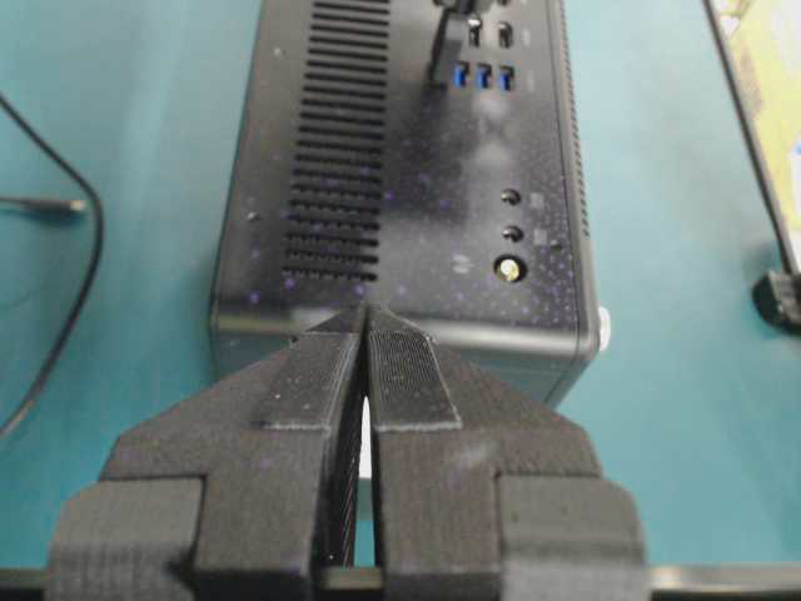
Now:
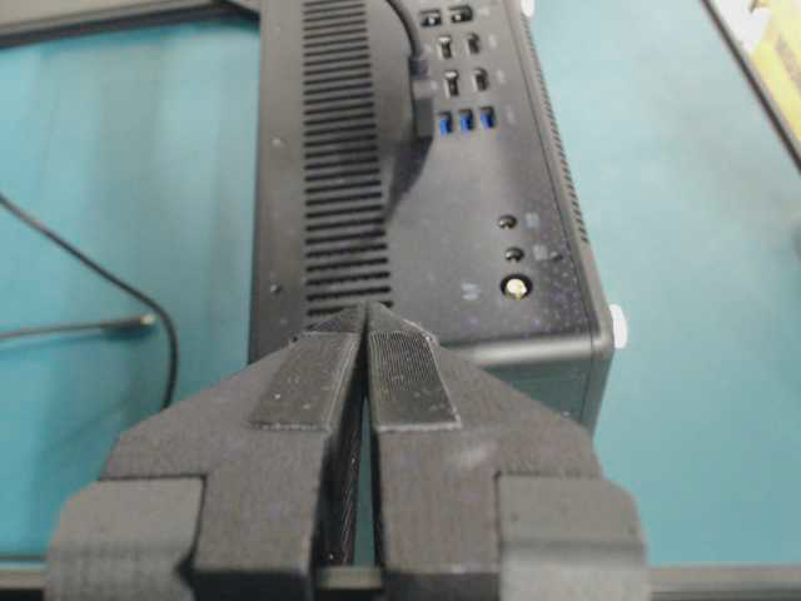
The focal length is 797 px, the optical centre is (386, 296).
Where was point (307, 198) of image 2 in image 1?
[301, 123]
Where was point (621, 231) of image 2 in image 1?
hidden
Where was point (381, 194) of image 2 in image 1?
[381, 137]
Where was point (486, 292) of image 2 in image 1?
[477, 268]
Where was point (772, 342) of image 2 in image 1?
[705, 357]
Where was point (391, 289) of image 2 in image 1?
[378, 244]
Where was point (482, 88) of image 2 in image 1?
[505, 45]
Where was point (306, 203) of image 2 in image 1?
[299, 128]
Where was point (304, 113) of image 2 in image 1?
[311, 27]
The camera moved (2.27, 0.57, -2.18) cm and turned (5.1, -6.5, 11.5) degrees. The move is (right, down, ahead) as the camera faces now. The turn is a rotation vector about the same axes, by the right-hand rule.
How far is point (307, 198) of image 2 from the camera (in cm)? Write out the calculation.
Match in image 1: (301, 123)
Lens distortion: small
Without the rotation = (301, 123) rotated by (-5.1, 6.5, -11.5) degrees = (367, 208)
Shift in x = 367 - 307 = 60 px
Pixels from centre = 367 - 386 = -19 px
Depth = (focal length * move right - pixels from centre * move ahead) / shift = (797 * 2.27 - (-19) * (-2.18)) / 60 = (1809.19 - 41.42) / 60 = 1767.77 / 60 = 29.5 cm
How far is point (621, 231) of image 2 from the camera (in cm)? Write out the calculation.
Match in image 1: hidden, so can't triangulate
Estimated depth ≈ 52.8 cm
